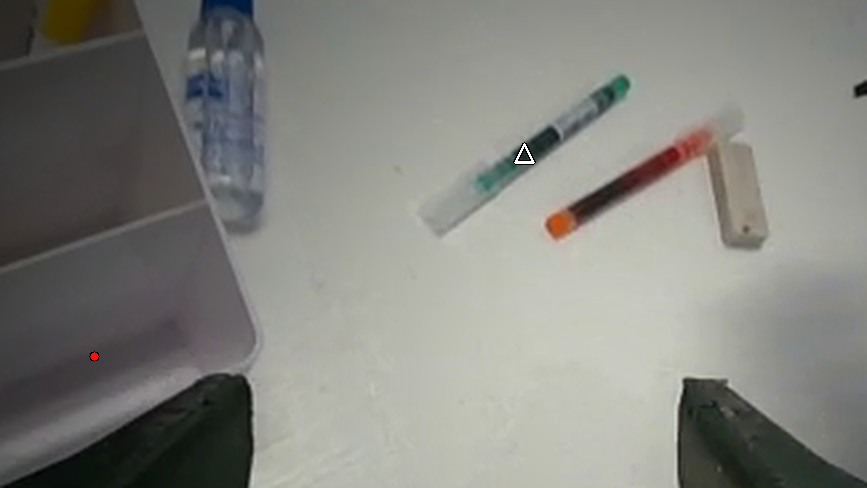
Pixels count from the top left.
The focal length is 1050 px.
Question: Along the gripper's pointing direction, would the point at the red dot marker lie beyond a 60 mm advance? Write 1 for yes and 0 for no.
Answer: 1

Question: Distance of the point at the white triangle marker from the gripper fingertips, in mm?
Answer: Approximately 348 mm.

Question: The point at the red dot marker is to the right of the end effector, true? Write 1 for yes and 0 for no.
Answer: 0

